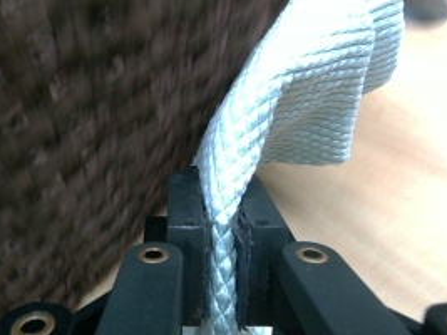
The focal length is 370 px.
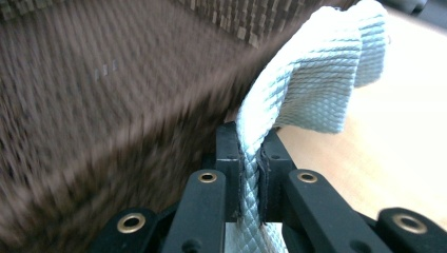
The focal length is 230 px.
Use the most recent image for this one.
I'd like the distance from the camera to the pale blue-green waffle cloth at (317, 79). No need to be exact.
Its depth is about 0.10 m.
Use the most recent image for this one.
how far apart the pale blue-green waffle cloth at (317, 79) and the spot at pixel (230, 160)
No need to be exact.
Close to 0.06 m.
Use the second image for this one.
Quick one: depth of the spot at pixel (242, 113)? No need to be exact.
Approximately 0.09 m.
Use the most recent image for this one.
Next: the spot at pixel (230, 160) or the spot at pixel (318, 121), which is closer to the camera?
The spot at pixel (230, 160), by the look of it.
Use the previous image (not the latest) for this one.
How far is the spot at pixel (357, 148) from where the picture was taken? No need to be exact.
Its depth is about 0.18 m.
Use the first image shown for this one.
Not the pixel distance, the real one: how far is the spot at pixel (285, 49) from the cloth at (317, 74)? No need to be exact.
My estimate is 0.01 m.
